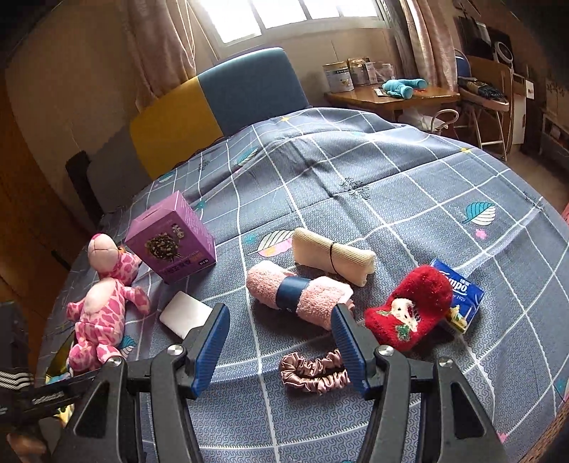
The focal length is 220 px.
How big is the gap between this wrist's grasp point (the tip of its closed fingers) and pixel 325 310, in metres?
0.08

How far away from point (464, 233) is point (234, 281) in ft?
1.09

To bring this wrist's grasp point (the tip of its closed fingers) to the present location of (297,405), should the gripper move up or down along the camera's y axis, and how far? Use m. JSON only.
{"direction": "down", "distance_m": 0.110}

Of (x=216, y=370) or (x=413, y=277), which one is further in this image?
(x=216, y=370)

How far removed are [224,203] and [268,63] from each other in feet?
2.17

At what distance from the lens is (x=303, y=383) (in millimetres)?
165

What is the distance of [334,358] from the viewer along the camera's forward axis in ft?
0.57

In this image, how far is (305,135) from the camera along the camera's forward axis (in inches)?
18.07

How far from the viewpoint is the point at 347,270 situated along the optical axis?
0.22 metres

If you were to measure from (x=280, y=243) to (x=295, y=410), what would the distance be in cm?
22.4

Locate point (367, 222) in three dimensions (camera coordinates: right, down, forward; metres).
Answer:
(0.122, -0.037, 0.284)

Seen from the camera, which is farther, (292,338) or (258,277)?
(258,277)

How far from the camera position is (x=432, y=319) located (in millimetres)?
150

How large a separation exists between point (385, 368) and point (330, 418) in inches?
5.35

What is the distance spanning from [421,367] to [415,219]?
0.846 ft

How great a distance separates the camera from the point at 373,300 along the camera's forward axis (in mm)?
217

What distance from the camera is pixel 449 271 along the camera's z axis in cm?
17.3

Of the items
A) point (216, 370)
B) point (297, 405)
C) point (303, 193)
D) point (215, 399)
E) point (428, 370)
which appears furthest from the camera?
point (303, 193)

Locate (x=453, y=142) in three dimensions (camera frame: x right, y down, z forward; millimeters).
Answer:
(410, -250, 346)

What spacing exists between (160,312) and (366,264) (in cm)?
29.7

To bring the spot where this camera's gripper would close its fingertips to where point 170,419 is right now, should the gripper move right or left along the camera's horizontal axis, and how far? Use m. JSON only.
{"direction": "left", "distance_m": 0.032}

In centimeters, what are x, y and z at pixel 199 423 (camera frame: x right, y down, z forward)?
(-8.7, 19.0, 17.0)

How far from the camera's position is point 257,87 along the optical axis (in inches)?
26.96

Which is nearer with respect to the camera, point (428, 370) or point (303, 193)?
point (428, 370)

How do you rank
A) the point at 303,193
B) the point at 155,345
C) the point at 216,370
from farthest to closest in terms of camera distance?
the point at 303,193 > the point at 155,345 > the point at 216,370

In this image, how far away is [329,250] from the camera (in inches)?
9.17

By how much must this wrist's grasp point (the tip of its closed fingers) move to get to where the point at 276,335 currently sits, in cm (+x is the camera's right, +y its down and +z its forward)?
(-0.4, 5.9, 10.0)
